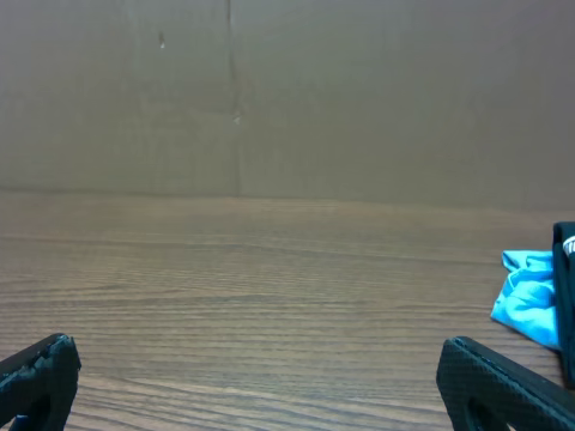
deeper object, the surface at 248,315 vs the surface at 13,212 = surface at 13,212
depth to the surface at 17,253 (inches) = 18.8
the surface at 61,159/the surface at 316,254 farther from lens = surface at 61,159
